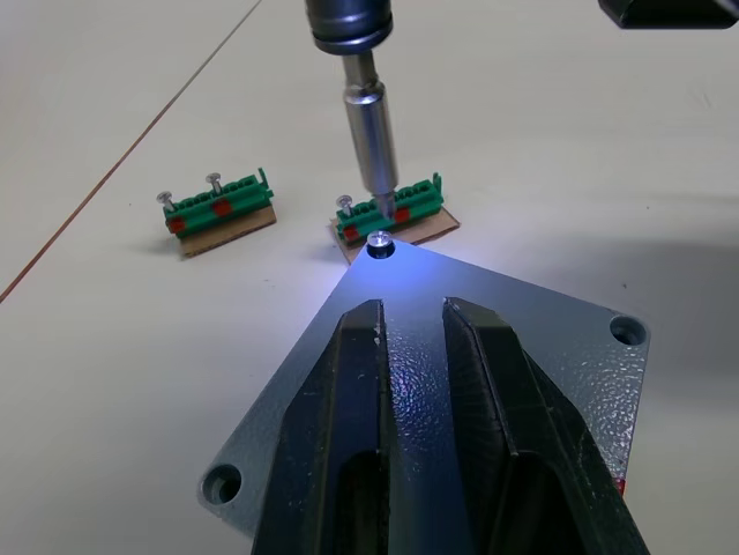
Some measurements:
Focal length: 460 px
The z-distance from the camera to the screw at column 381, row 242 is 125mm.
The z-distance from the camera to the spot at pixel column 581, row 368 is 101mm.
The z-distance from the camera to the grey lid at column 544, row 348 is 106mm.
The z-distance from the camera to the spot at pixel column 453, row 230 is 206mm.
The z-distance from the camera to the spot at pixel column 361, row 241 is 202mm.
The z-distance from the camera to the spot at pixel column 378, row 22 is 82mm.
